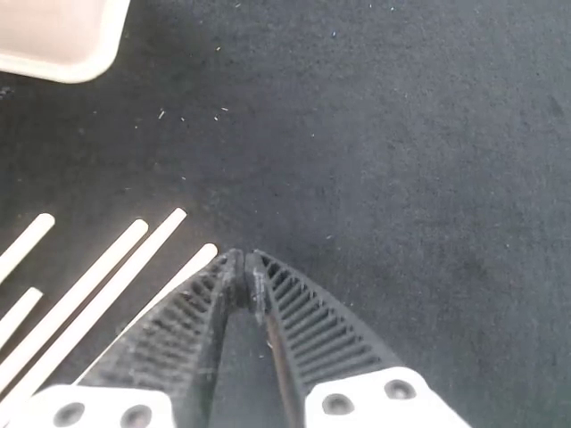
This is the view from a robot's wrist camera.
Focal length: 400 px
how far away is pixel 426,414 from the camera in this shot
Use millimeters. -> It's roughly 74 mm from the lens.
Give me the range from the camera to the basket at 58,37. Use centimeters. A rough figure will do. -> That's 15 cm.
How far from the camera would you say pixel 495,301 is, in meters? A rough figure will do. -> Approximately 0.17 m.
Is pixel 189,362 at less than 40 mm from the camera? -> No
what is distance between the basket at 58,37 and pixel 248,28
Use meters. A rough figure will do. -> Roughly 0.08 m.
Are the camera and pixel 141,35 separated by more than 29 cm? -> No
